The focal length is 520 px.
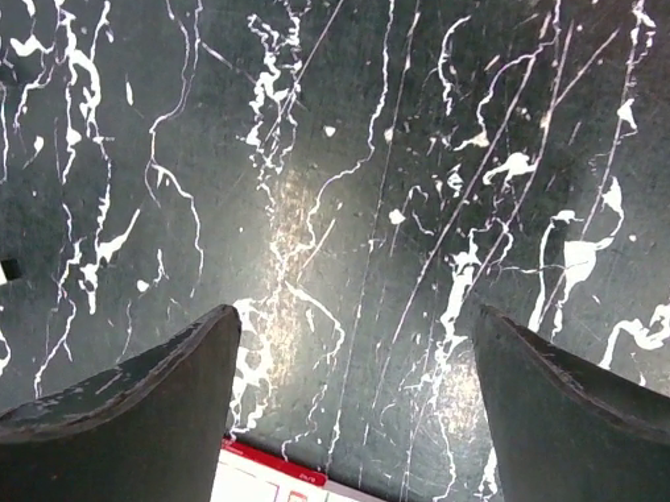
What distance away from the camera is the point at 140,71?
0.828 ft

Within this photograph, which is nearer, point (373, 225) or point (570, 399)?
point (570, 399)

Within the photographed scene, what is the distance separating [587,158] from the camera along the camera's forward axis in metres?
0.21

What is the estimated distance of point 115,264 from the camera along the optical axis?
0.27 meters

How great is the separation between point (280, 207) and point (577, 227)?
132 millimetres

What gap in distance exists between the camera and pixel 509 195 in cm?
21.7

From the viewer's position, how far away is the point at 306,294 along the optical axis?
24.8 centimetres

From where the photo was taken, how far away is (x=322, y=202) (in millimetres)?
239

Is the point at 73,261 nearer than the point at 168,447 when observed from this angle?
No

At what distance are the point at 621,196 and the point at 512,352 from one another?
13.4cm

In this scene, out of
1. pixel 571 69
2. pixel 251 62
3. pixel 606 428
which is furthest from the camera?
pixel 251 62

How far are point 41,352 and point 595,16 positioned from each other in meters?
0.32

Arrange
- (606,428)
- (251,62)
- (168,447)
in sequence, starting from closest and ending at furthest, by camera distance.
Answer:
(606,428), (168,447), (251,62)

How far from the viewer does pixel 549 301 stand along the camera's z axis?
8.65 inches

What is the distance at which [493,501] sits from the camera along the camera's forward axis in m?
0.24

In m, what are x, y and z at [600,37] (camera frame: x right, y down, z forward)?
(0.106, -0.085, 0.199)

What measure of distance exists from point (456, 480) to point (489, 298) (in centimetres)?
9.1

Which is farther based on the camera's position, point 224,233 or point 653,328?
point 224,233

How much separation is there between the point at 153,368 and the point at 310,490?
183 millimetres

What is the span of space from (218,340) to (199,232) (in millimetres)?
139

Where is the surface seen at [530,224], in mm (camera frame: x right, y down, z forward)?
(84, -11, 217)

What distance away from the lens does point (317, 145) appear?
23.6cm

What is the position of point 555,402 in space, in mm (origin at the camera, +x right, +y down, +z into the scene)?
(37, 26, 85)
